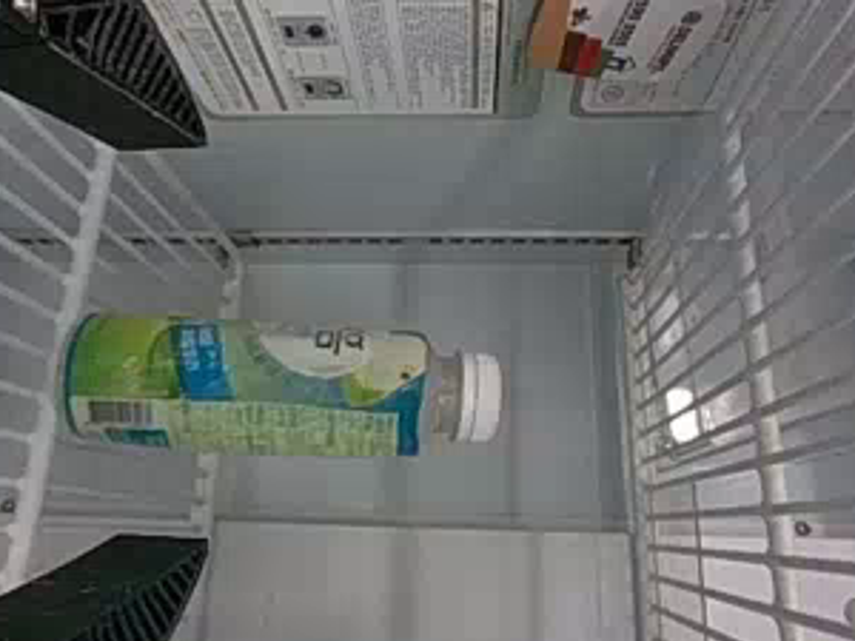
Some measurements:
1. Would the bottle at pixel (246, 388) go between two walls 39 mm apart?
no
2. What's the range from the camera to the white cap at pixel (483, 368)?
I'd estimate 26 cm.
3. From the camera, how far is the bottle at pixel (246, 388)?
It's 25 cm away.
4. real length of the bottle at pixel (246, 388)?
I make the bottle at pixel (246, 388) about 18 cm.
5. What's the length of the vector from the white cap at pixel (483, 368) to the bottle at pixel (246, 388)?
Around 10 cm, point to point.
